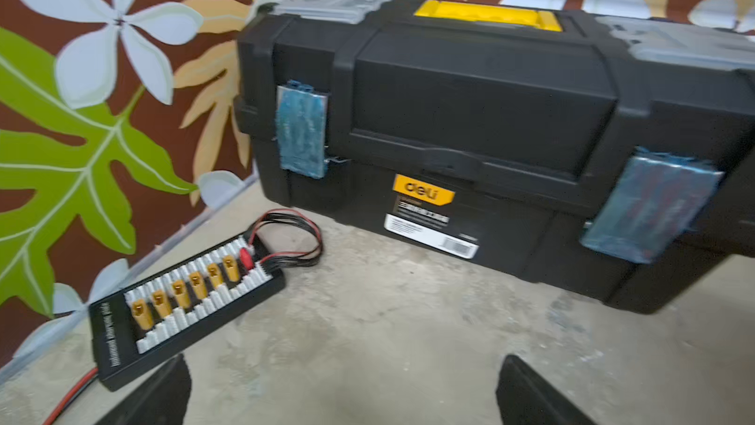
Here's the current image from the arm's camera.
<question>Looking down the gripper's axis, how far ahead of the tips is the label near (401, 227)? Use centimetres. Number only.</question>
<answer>19.7</answer>
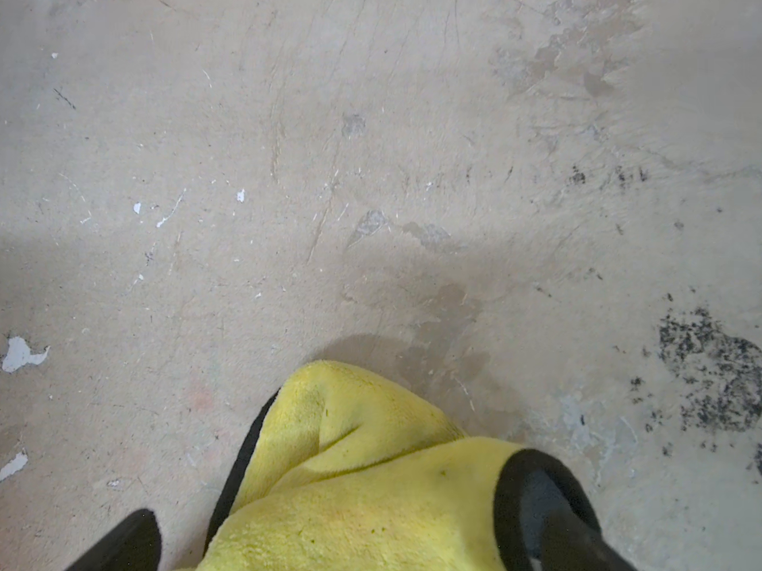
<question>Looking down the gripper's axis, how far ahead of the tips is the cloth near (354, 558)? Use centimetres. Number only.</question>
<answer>3.3</answer>
